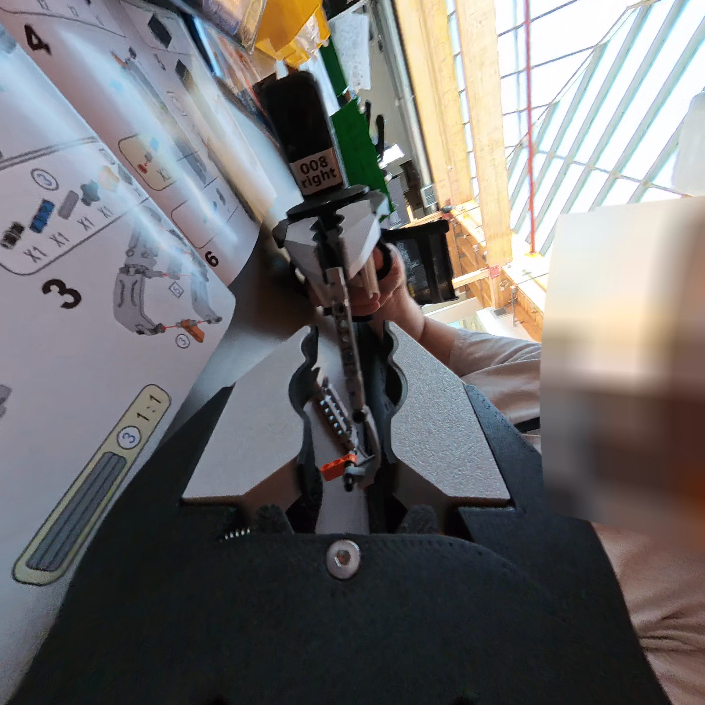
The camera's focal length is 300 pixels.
Give me the range from the camera to the spot at (104,150).
9.5 centimetres
Next: the spot at (256,148) or the spot at (240,339), which is closer to the camera?
The spot at (240,339)
Going by depth from the camera, is the spot at (190,398) the nearer one relative to the spot at (439,8)? Return a boolean.
True
closest to cam between the spot at (163,117) and the spot at (376,481)?
The spot at (163,117)
Tell me the distance between the spot at (163,117) and the spot at (240,339).
11.3 centimetres
